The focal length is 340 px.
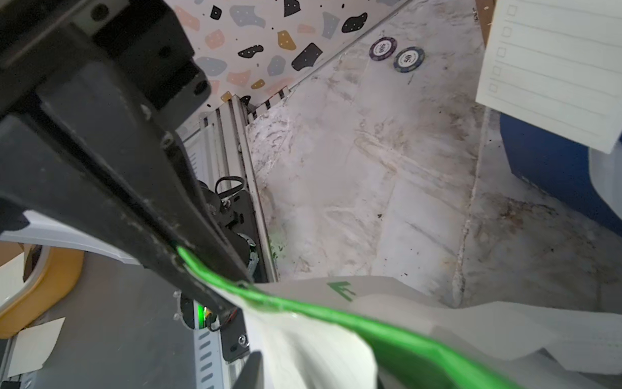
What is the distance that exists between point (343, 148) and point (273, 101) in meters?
0.205

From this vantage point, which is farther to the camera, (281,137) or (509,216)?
(281,137)

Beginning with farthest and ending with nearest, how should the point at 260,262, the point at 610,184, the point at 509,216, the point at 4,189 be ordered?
the point at 260,262
the point at 509,216
the point at 610,184
the point at 4,189

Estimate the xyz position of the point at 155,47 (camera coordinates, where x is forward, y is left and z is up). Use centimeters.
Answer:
(12.2, 5.7, 5.1)

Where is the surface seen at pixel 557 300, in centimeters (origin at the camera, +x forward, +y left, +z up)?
(26.7, -18.8, -7.5)

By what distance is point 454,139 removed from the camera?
1.203ft

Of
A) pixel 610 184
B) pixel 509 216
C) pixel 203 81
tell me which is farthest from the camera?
pixel 509 216

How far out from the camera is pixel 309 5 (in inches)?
21.45

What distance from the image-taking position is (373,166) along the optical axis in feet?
1.332

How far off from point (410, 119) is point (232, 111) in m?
0.333

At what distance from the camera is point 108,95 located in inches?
3.52

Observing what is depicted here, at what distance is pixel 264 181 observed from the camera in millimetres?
489

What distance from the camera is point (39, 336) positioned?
59.7 centimetres

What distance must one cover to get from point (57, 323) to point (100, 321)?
0.121m

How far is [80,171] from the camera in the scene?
90 mm

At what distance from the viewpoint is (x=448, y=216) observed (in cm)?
33.7

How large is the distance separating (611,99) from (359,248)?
0.827 ft

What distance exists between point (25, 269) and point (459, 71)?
2.324 feet

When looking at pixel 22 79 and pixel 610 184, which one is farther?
pixel 610 184

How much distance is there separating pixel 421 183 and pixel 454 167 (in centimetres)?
3.6

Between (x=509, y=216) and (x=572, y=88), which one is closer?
(x=572, y=88)

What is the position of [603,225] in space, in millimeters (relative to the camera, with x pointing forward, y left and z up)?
(258, -218, -21)

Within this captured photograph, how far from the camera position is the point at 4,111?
0.279ft
